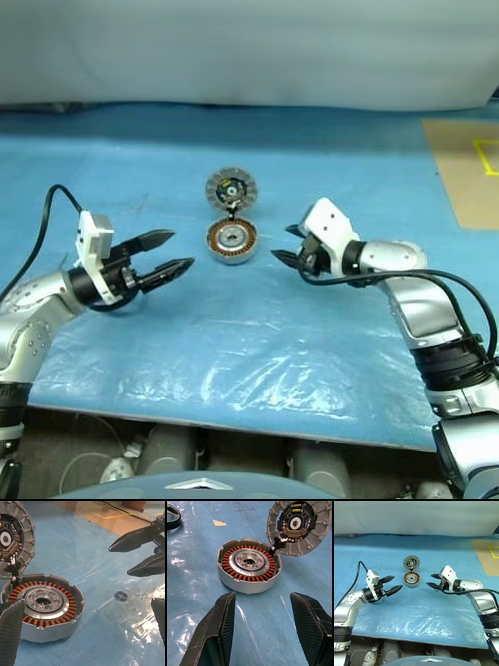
nearer the camera? the spot at pixel <33, 611> or the spot at pixel <113, 639>
Tell me briefly. -> That would be the spot at pixel <33, 611>.
What is the distance between the camera and the spot at pixel <54, 661>? A rough figure will do. Tell me briefly. -> Looks like 7 inches.
Find which of the spot at pixel <94, 555> and the housing at <42, 606> lies farther from the camera. Tell me briefly. -> the spot at pixel <94, 555>
what is distance between the housing at <42, 606> and the spot at pixel <1, 541>
A rough figure will do. Tell me briefly. -> Close to 3 inches.
Give me the range from the camera to the spot at pixel <14, 529>. A rough figure will do. Tell me briefly. -> Approximately 9 inches.
I need the actual distance from the spot at pixel <33, 611> to the spot at pixel <94, 555>, not the on-screen one. A rough figure will do. Tell me briefly. -> Approximately 11 inches.
what depth is the spot at pixel <114, 647> at
A rough figure will do. Tell me briefly. -> Its depth is about 9 inches.
What's the camera's distance to the spot at pixel <1, 541>? A rough figure will do. Tell me briefly. -> I'd estimate 8 inches.
